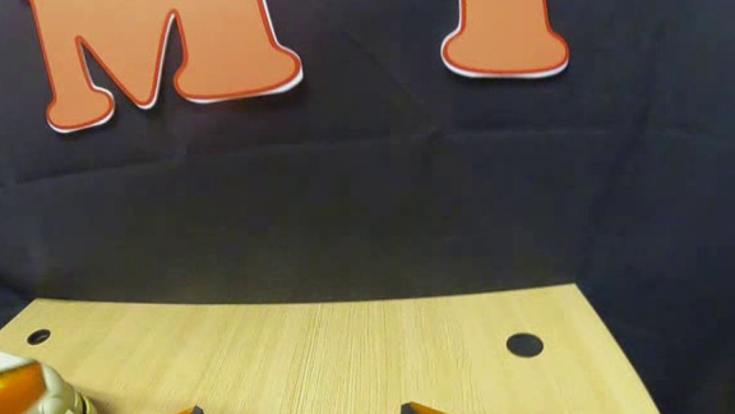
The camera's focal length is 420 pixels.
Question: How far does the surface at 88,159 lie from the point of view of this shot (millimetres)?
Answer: The depth is 483mm.

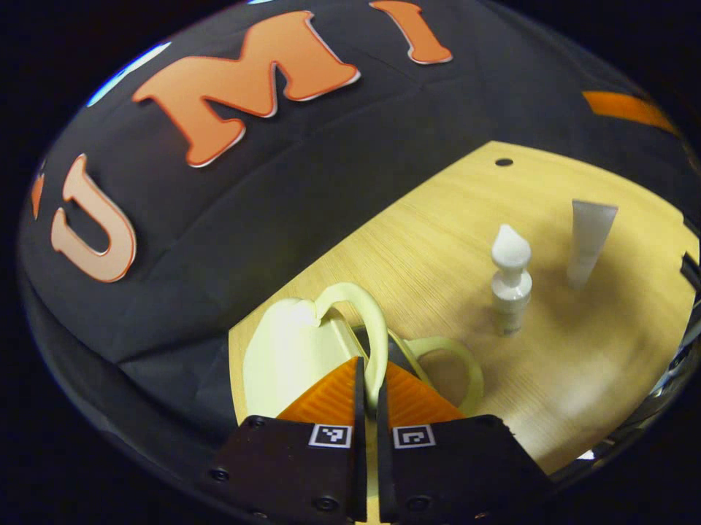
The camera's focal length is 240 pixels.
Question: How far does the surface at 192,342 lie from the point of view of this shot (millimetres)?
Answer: The depth is 533mm.

